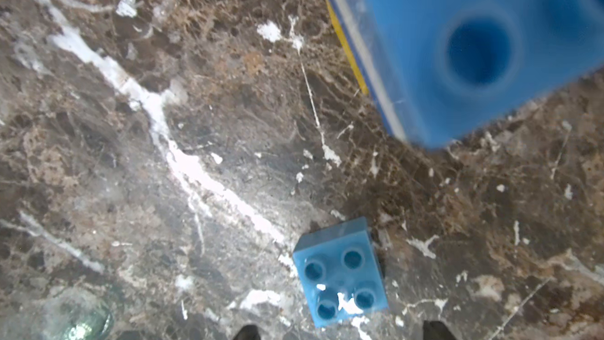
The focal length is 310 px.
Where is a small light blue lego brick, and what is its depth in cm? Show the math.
Position in the image: (336, 261)
Endpoints: (302, 284), (377, 261)
Size in pixels = sqrt((377 - 302)^2 + (284 - 261)^2) = 78 px
Actual size: about 3.2 cm
Depth = focal length * actual size / size in pixels = 310 * 3.2 / 78 = 12.7 cm
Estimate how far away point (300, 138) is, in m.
0.138
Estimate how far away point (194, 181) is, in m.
0.143
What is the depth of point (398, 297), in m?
0.146
